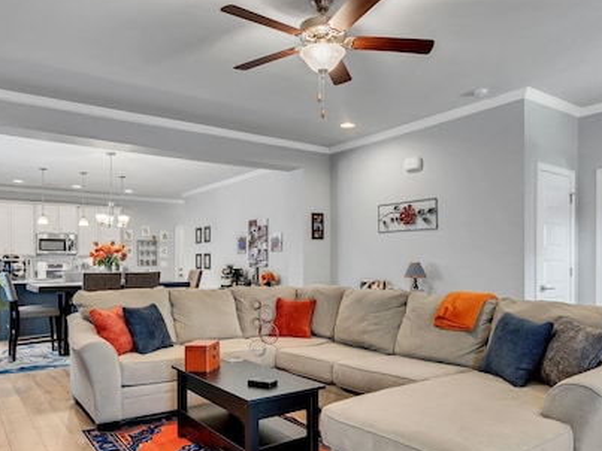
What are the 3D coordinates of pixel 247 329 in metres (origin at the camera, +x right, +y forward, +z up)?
(-0.50, 4.61, -0.96)

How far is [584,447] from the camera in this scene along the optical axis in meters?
2.15

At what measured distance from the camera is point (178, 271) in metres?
11.7

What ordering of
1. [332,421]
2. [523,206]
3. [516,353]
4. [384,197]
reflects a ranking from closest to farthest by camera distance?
[332,421]
[516,353]
[523,206]
[384,197]

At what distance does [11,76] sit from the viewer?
4.11m

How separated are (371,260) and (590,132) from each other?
2.68m

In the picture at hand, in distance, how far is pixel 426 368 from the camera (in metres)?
3.18

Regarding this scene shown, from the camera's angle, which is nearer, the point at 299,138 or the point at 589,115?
the point at 589,115

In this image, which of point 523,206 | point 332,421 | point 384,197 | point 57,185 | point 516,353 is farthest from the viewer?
point 57,185

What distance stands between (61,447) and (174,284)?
4.87m

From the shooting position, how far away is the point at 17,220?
381 inches

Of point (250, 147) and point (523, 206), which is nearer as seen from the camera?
point (523, 206)

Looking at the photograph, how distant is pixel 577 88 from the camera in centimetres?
451

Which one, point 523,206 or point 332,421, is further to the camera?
point 523,206

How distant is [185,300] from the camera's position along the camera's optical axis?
439 centimetres

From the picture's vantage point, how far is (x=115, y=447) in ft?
9.95

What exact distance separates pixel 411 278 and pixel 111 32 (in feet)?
12.3

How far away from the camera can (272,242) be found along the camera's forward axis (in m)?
8.09

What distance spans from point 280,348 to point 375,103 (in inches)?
99.4

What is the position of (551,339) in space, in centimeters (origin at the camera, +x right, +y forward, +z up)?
(139, 275, -63)

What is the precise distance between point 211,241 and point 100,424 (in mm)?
6797

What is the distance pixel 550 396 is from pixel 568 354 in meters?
0.49

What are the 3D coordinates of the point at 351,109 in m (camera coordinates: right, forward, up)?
(0.52, 5.12, 1.17)
